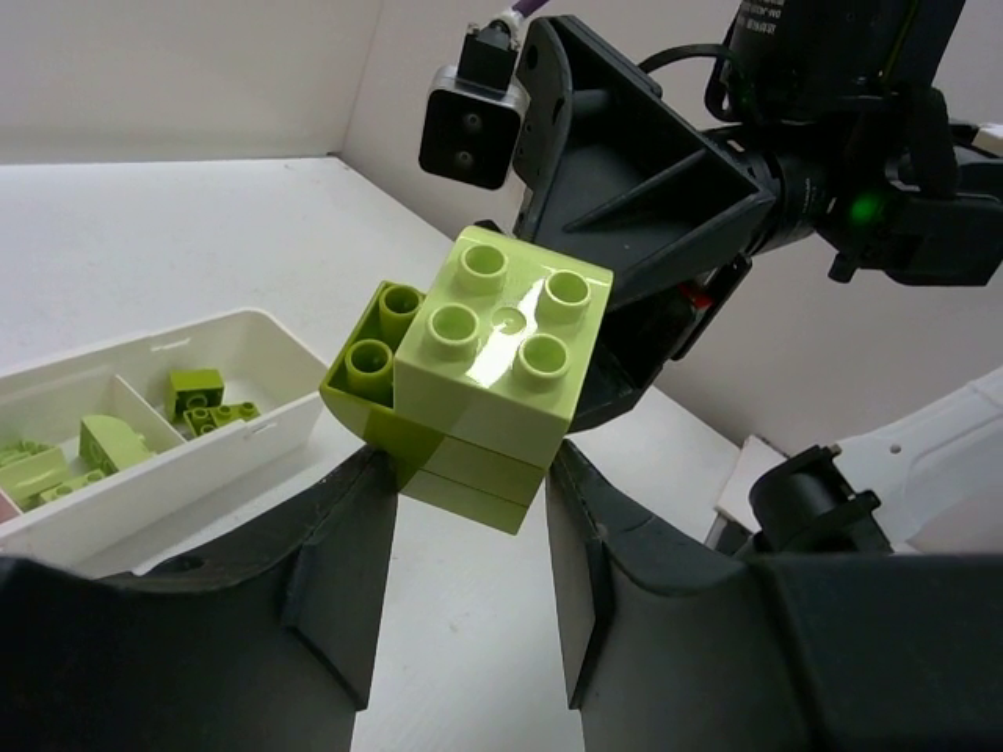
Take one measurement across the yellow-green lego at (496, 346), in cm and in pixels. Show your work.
Physical size ~ 3.9 cm
Opposite edges: (465, 441), (531, 245)
Size in pixels = sqrt((531 - 465)**2 + (441 - 245)**2) = 207 px
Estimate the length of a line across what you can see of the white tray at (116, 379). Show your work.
Physical size ~ 10.8 cm
Opposite edges: (126, 340), (178, 510)
Size in pixels = sqrt((178 - 126)**2 + (510 - 340)**2) = 178 px
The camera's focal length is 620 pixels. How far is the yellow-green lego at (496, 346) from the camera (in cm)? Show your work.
Depth = focal length * physical size / size in pixels = 620 * 3.9 / 207 = 11.7 cm
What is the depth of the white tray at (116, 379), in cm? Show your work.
Depth = focal length * physical size / size in pixels = 620 * 10.8 / 178 = 37.6 cm
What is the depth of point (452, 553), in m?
0.428
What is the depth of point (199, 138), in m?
0.724
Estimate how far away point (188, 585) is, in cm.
6.1
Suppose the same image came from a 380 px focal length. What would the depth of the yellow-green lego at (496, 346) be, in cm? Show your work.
Depth = focal length * physical size / size in pixels = 380 * 3.9 / 207 = 7.2 cm
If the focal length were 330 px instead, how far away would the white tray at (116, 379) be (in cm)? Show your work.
Depth = focal length * physical size / size in pixels = 330 * 10.8 / 178 = 20.0 cm
